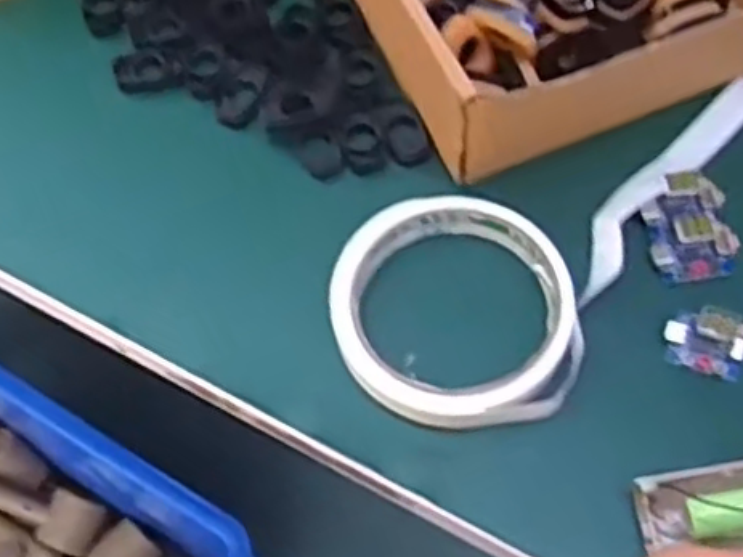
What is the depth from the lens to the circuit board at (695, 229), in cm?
39.1
